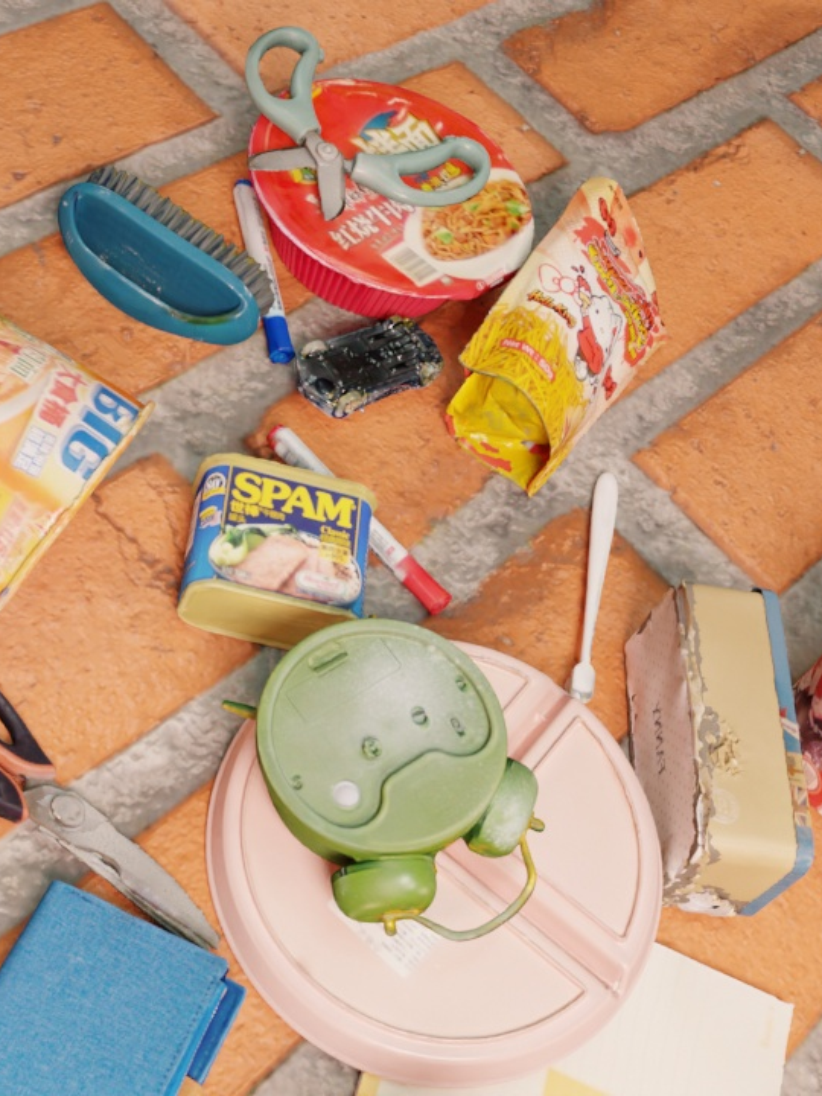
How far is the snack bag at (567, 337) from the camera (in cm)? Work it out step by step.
Opposite edges: (634, 214), (460, 445)
Physical size parallel to the image plane ≈ 18.5 cm
Size in pixels = √((634 - 460)² + (445 - 214)²) = 289 px
Focal length ≈ 1400 px
Distance from the camera = focal length × physical size / size in pixels = 1400 × 18.5 / 289 = 89.6 cm
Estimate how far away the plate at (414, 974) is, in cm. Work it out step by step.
Opposite edges: (204, 857), (661, 857)
Physical size parallel to the image plane ≈ 22.5 cm
Size in pixels = 661 - 204 = 457 px
Distance from the camera = focal length × physical size / size in pixels = 1400 × 22.5 / 457 = 68.9 cm
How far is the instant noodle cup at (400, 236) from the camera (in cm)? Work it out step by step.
Opposite edges: (255, 193), (526, 193)
Physical size parallel to the image plane ≈ 17.8 cm
Size in pixels = 526 - 255 = 271 px
Distance from the camera = focal length × physical size / size in pixels = 1400 × 17.8 / 271 = 92.0 cm
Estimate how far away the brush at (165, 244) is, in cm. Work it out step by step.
Opposite edges: (61, 196), (255, 331)
Physical size parallel to the image plane ≈ 14.2 cm
Size in pixels = √((255 - 61)² + (331 - 196)²) = 236 px
Distance from the camera = focal length × physical size / size in pixels = 1400 × 14.2 / 236 = 84.2 cm
